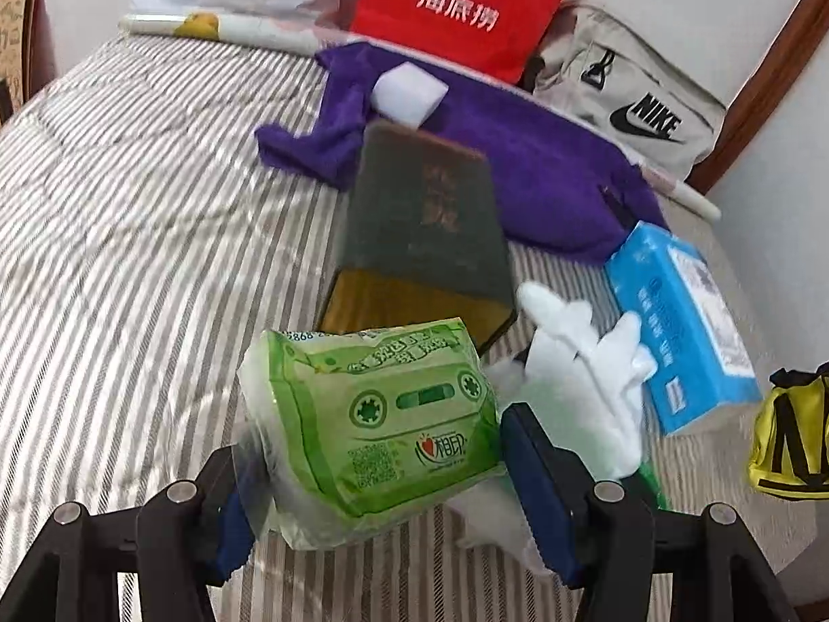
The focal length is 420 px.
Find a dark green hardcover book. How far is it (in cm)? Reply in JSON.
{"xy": [429, 232], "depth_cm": 17.6}
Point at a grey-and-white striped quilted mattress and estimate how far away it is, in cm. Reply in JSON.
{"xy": [83, 266], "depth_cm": 17.5}
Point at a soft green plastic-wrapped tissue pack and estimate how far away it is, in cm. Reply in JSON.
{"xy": [381, 429], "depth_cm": 9.6}
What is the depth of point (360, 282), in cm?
16.2
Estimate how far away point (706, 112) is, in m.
0.465
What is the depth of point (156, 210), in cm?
21.2
